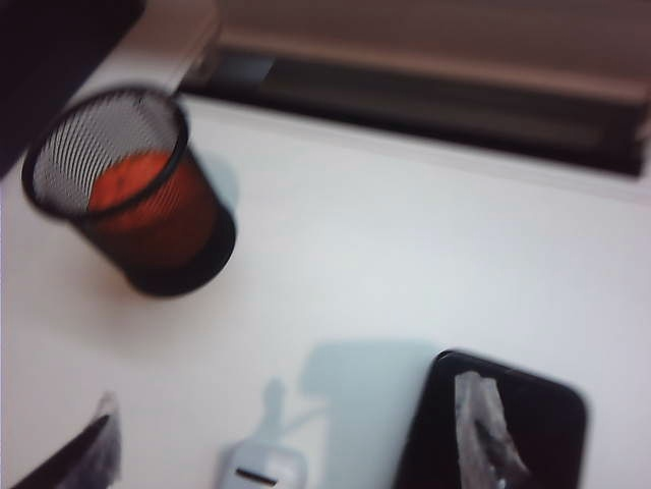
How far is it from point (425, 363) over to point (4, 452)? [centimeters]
25.6 cm.

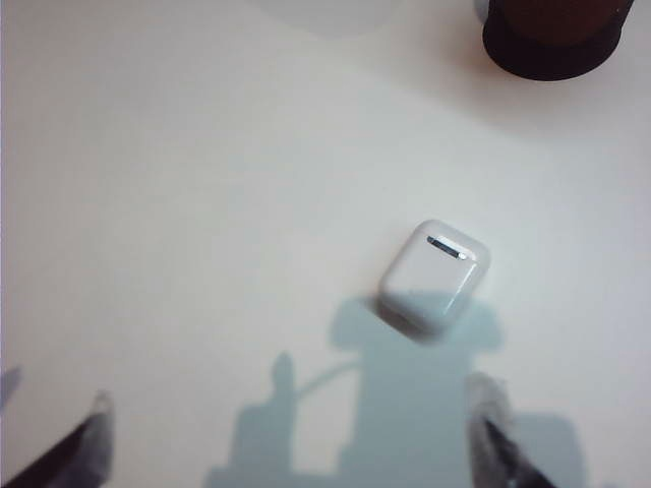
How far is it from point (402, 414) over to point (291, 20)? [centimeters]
30.0 cm.

